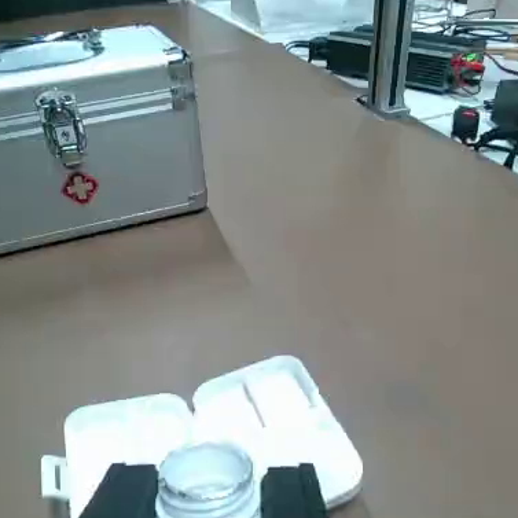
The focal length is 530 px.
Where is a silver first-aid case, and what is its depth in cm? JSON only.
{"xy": [54, 138], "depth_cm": 46.0}
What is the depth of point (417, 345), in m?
0.388
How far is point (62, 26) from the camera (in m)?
1.425
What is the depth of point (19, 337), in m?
0.424
